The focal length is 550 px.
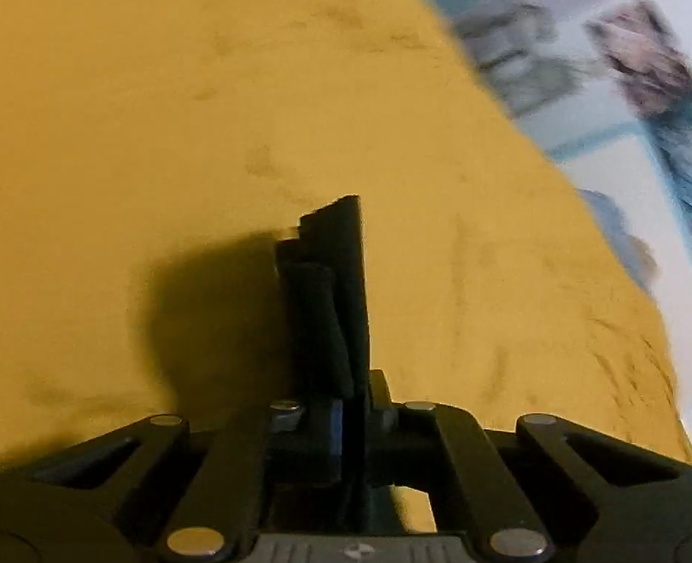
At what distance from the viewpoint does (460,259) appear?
0.506 metres

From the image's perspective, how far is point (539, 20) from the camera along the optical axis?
5.656 ft

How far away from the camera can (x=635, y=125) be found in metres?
1.910

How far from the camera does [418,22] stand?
58.6 centimetres

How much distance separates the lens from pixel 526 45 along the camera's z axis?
178.8 cm

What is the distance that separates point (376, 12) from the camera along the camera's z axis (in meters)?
0.484

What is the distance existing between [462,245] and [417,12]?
28.8 centimetres

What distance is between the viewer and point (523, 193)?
865 mm

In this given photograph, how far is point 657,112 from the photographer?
74.26 inches

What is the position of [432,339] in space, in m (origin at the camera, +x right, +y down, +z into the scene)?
(0.062, 0.042, 0.399)

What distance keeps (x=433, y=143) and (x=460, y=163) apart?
0.243 ft

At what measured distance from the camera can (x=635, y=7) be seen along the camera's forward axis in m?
1.914

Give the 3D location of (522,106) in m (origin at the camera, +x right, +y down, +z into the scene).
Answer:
(0.677, -0.667, 1.975)

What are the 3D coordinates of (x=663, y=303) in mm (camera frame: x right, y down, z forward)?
(1178, 97, 1820)
